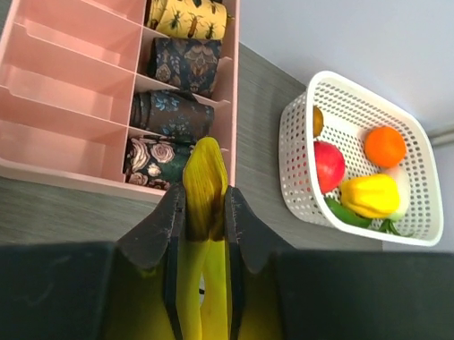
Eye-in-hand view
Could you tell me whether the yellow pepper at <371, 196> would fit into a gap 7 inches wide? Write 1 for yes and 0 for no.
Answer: 1
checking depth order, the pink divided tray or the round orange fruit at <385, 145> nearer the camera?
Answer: The pink divided tray
